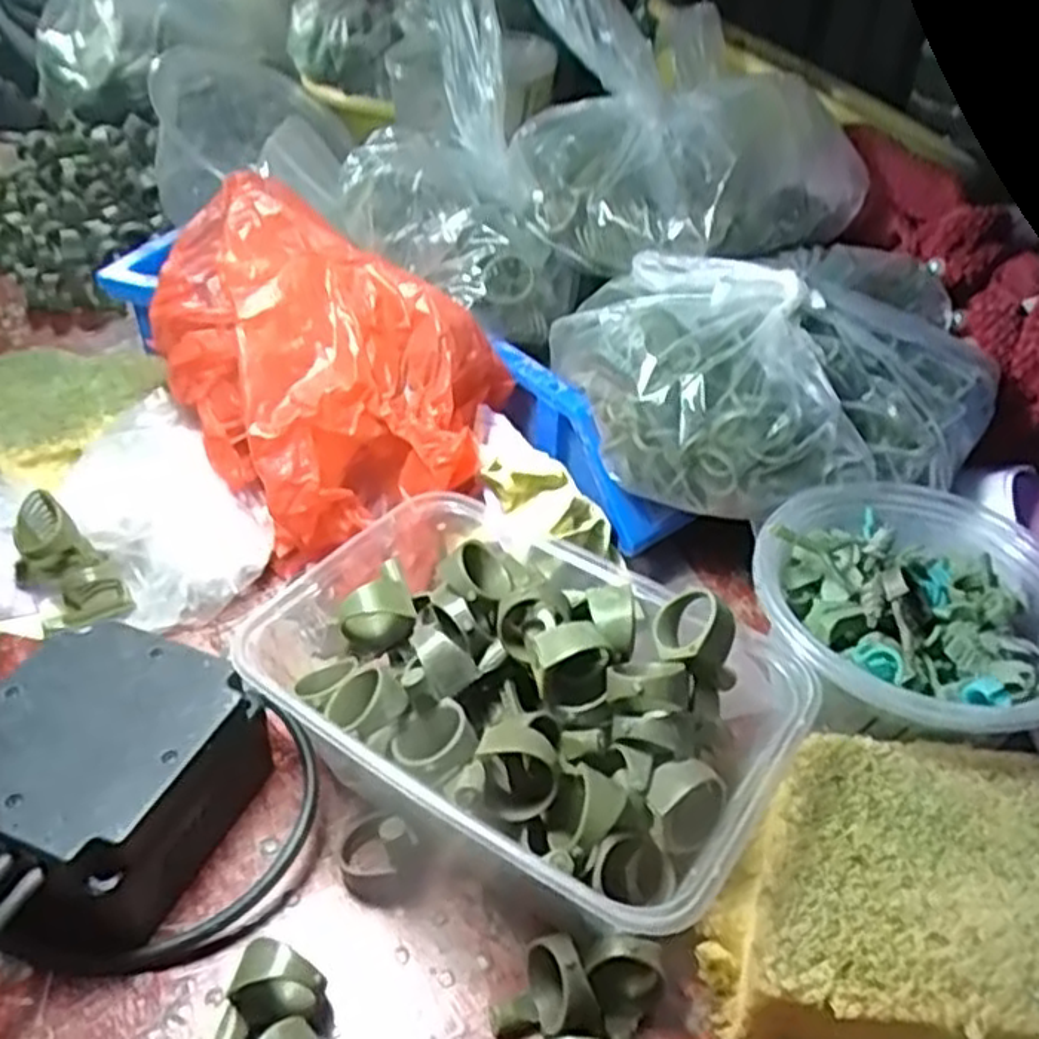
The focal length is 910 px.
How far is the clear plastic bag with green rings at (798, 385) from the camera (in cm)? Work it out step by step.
Edge pixels: (548, 346), (993, 410)
Physical span ≈ 19.0 cm
Span in the image = √((993 - 548)² + (410 - 346)²) = 450 px
Distance from the camera = focal length · physical span / span in the image = 910 · 19.0 / 450 = 38.4 cm
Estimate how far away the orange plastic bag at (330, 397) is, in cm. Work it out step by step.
Edge pixels: (242, 170), (448, 490)
Physical span ≈ 16.1 cm
Span in the image = √((448 - 242)² + (490 - 170)²) = 381 px
Distance from the camera = focal length · physical span / span in the image = 910 · 16.1 / 381 = 38.5 cm
